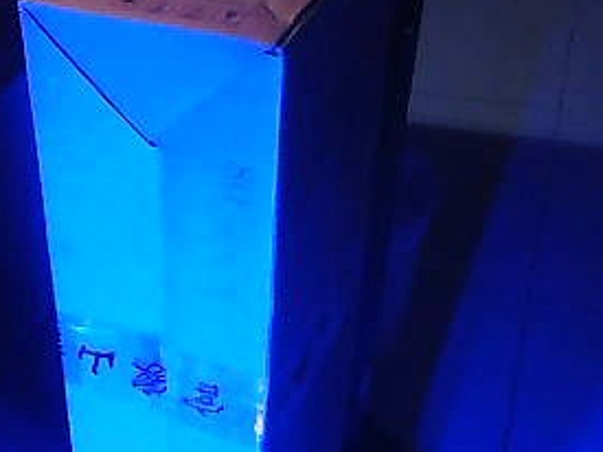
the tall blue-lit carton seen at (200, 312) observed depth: 45 cm.
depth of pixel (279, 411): 49 cm.
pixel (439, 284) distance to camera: 156 cm.
